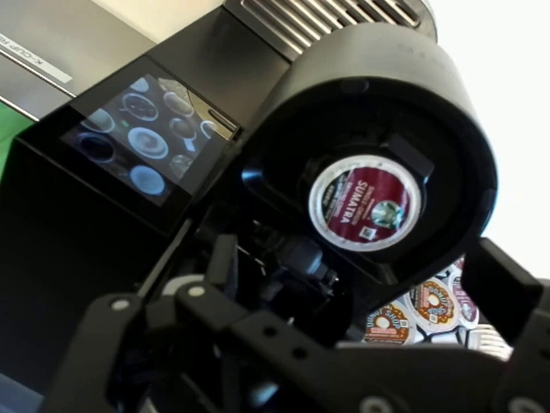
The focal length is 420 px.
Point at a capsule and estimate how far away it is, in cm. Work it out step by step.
Pixel: (365, 203)
Opposite edges: (307, 203), (421, 203)
Apparent size = 421 − 307 = 114 px
True size ≈ 5.1 cm
Distance from the camera = focal length × true size / apparent size = 420 × 5.1 / 114 = 18.8 cm
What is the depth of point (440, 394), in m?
0.083
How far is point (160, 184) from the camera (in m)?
0.220
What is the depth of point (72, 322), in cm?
26.4
